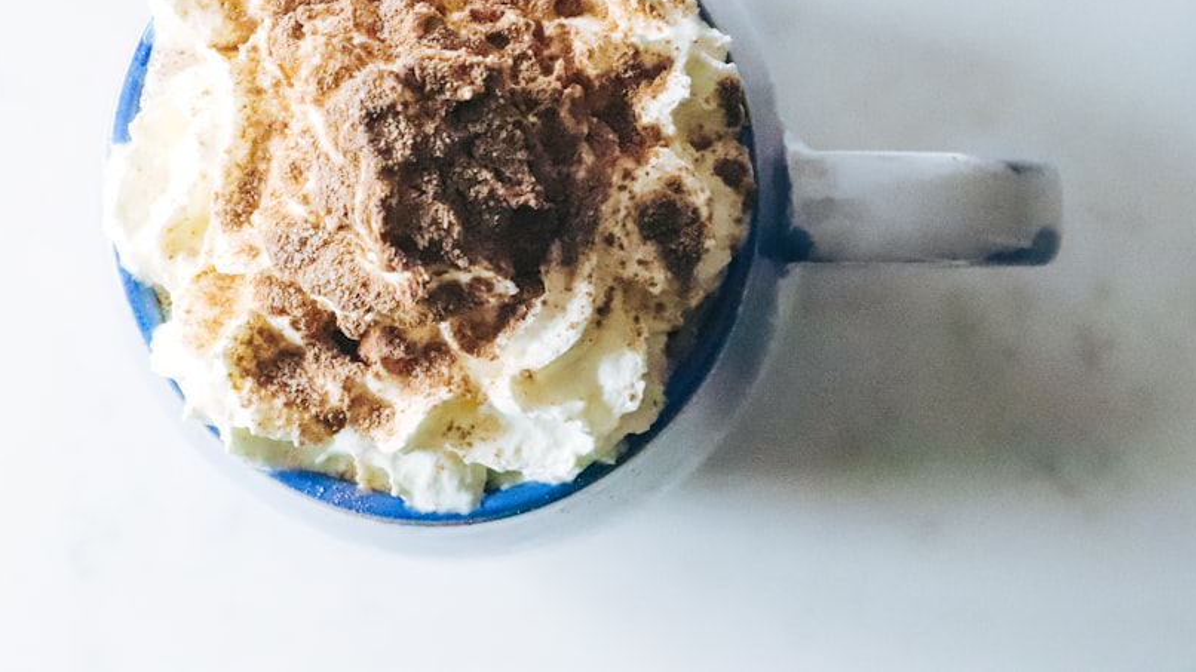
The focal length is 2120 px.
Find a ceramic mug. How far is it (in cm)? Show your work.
Pixel: (742, 303)
Opposite edges: (245, 481), (1046, 169)
Span in the image = sqrt((1046 - 245)**2 + (481 - 169)**2) = 860 px
True span ~ 12.4 cm
Distance from the camera = focal length * true span / span in the image = 2120 * 12.4 / 860 = 30.6 cm
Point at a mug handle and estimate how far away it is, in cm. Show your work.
Pixel: (920, 208)
Opposite edges: (790, 205), (1060, 214)
Span in the image = sqrt((1060 - 790)**2 + (214 - 205)**2) = 270 px
True span ~ 3.9 cm
Distance from the camera = focal length * true span / span in the image = 2120 * 3.9 / 270 = 30.6 cm
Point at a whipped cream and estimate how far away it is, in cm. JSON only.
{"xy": [426, 183], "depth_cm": 27.5}
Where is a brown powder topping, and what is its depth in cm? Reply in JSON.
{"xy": [417, 152], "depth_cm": 27.3}
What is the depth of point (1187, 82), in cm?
37.0
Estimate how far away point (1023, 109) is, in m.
0.37
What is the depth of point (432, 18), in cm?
28.4
